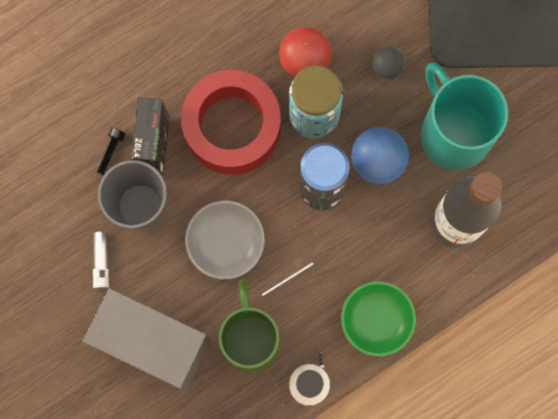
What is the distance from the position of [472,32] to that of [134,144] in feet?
1.419

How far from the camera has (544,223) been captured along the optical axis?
1459mm

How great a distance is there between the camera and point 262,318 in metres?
1.413

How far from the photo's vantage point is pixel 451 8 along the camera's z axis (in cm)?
149.5

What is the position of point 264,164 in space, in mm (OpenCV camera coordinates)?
(-17, -54, 1474)

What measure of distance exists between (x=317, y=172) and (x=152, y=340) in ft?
0.852

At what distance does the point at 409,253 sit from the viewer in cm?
145.5

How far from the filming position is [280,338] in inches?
56.65

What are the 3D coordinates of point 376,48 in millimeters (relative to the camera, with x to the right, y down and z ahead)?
(118, -195, 1498)

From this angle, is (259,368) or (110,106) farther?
(110,106)

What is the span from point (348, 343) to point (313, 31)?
0.367 m

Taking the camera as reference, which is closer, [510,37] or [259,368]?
[259,368]

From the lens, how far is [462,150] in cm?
136.9

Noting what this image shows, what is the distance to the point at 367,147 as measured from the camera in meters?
1.413

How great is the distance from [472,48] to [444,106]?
7.9 centimetres

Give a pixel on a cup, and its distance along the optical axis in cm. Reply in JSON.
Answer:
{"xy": [132, 195], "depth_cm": 146.5}

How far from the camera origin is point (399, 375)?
2.073 meters

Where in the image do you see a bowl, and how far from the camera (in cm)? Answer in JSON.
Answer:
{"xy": [378, 319], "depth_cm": 143.8}
